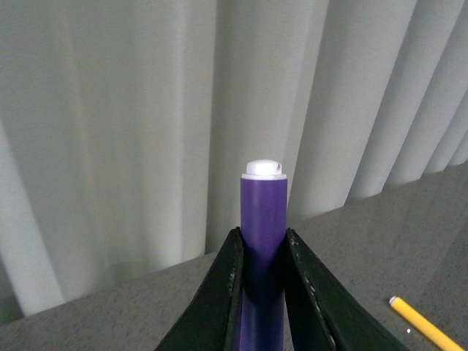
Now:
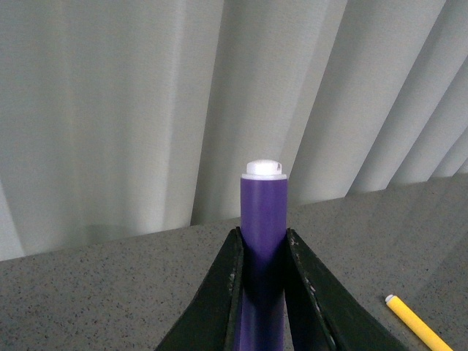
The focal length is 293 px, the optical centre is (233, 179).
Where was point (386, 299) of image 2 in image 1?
[390, 301]
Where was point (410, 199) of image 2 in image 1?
[405, 199]
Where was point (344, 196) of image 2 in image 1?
[342, 205]
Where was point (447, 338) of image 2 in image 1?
[449, 331]
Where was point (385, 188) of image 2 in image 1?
[380, 191]
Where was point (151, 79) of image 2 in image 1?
[160, 138]
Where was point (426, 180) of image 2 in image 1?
[419, 178]
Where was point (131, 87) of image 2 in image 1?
[143, 145]
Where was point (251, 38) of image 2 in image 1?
[241, 87]
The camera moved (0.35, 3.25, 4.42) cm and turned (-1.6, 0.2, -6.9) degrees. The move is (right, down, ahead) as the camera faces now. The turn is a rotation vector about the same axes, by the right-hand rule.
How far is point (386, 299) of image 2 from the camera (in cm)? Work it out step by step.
Match in image 1: (390, 301)
Lens distortion: small
Without the rotation = (390, 301) rotated by (1.6, -0.2, 6.9) degrees = (372, 309)
Shift in x = 372 - 386 = -14 px
Pixels from centre = 372 - 233 = 139 px
Depth = (focal length * move right - pixels from centre * move ahead) / shift = (293 * 0.35 - 139 * 4.42) / (-14) = (102.55 - 614.38) / (-14) = -511.83 / (-14) = 36.6 cm
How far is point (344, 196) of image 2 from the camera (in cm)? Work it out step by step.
Match in image 1: (342, 205)
Lens distortion: small
Without the rotation = (342, 205) rotated by (1.6, -0.2, 6.9) degrees = (337, 210)
Shift in y = 210 - 196 = 14 px
Pixels from centre = 210 - 179 = 31 px
Depth = (focal length * move down - pixels from centre * move ahead) / shift = (293 * 3.25 - 31 * 4.42) / 14 = (952.25 - 137.02) / 14 = 815.23 / 14 = 58.2 cm
